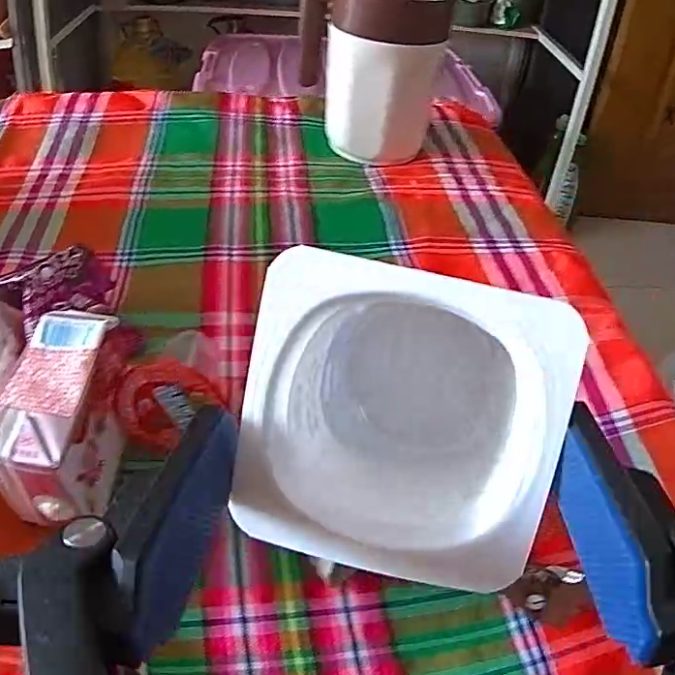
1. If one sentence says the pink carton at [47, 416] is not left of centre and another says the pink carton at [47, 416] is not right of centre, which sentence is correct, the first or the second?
The second.
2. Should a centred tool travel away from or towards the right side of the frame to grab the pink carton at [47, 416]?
Away from.
